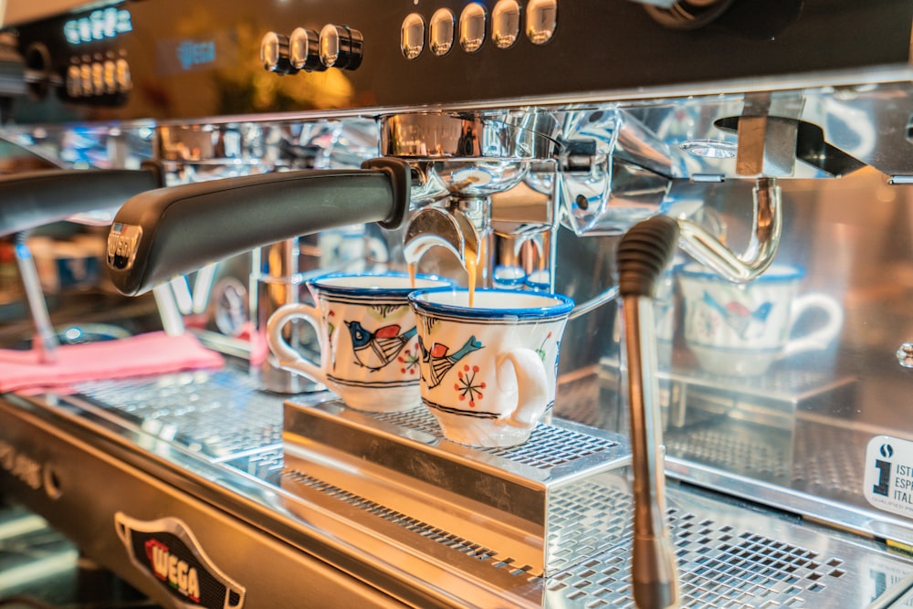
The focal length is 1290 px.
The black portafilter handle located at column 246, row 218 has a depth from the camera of 54.6 cm.
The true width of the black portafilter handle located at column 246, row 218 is 3.1 cm.
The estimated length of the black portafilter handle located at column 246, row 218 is 12.9 cm.
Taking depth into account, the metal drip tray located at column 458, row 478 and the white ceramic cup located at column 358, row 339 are 10.8 cm apart.
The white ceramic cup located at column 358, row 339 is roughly 7.1 cm across.
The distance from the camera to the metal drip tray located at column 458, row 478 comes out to 61.2 cm.
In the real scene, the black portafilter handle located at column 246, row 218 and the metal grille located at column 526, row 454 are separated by 17.9 cm, point to point.
